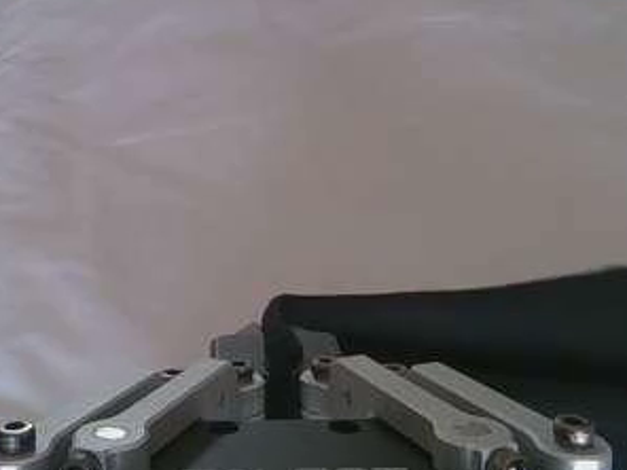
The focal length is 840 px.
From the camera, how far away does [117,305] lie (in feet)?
1.727

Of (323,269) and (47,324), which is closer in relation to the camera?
(47,324)

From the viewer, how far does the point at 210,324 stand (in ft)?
1.709

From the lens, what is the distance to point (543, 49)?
960mm

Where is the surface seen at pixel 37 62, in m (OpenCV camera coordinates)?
(-0.292, -0.182, 0.846)

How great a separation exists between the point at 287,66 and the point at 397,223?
28.0 cm

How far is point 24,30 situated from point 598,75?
0.638m

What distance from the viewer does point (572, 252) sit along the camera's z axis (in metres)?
0.635

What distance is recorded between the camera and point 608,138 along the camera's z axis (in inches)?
31.20

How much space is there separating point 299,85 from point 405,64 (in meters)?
0.136

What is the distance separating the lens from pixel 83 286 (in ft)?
1.768

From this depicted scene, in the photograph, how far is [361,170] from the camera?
0.694 metres

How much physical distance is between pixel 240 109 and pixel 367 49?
0.211 m

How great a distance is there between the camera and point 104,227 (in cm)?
59.9

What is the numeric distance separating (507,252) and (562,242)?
51mm

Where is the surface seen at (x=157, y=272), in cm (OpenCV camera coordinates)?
(-10.5, 2.4, 55.9)

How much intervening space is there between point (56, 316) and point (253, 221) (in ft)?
0.546

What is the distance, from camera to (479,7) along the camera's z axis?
1068 mm

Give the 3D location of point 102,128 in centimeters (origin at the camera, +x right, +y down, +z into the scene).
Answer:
(-18.9, -9.6, 73.0)
